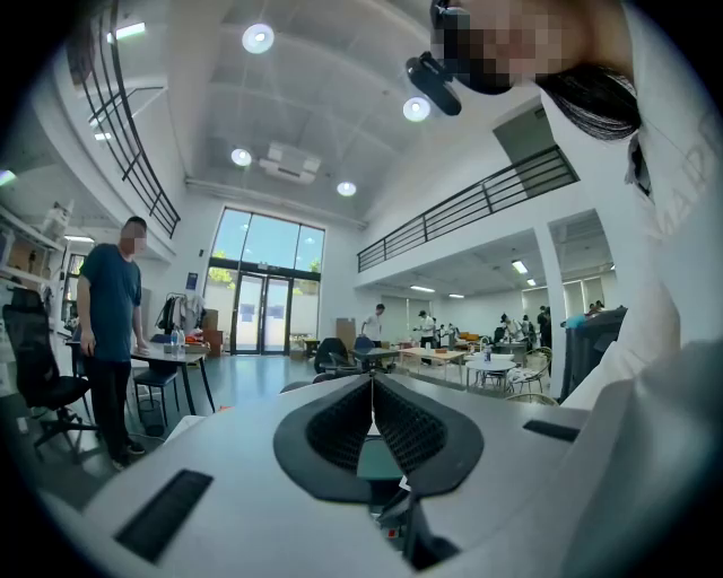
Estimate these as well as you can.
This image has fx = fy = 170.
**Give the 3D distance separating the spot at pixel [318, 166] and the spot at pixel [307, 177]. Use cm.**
46.9

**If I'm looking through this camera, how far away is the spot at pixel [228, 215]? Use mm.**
3854

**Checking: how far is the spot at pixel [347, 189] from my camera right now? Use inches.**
169.6

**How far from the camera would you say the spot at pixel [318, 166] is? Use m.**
3.852

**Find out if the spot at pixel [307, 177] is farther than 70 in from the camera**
Yep.

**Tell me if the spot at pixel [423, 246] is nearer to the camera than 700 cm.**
Yep.

